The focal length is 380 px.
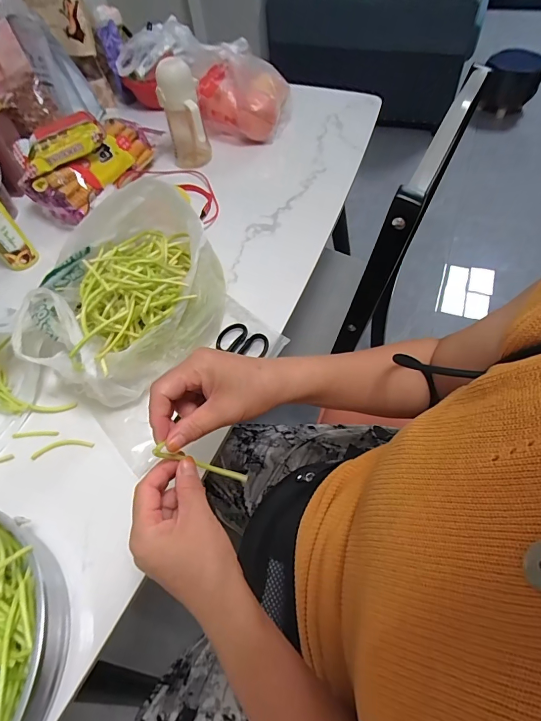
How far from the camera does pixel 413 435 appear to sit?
0.285m

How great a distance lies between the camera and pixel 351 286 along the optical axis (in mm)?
1017

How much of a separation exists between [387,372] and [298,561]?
203mm

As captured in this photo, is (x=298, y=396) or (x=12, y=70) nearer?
(x=298, y=396)

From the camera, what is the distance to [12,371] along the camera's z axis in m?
0.525

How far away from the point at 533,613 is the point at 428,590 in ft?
0.193

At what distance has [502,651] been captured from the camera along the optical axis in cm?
17.5

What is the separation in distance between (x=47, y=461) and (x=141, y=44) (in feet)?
2.834

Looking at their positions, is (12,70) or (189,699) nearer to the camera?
(189,699)

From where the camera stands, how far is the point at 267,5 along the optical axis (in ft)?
6.420

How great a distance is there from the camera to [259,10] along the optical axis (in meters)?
1.952

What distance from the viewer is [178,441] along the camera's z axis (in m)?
0.304

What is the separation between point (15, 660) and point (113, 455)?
19.6cm

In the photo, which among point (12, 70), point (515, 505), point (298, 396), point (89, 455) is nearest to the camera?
point (515, 505)

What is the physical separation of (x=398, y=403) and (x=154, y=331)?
29.3 cm

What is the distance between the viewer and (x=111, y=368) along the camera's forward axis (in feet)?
1.444

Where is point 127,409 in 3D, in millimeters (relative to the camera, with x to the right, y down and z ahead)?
(-182, 63, 489)

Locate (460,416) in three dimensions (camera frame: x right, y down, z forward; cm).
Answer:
(12.6, 3.7, 25.5)

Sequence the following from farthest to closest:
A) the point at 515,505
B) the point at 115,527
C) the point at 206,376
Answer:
the point at 115,527 → the point at 206,376 → the point at 515,505

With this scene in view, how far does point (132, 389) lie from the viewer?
1.535 ft

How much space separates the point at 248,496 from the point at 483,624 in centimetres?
46.5

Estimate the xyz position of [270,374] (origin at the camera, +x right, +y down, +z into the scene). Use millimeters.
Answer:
(0, 12, 319)

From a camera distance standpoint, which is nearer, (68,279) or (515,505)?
(515,505)
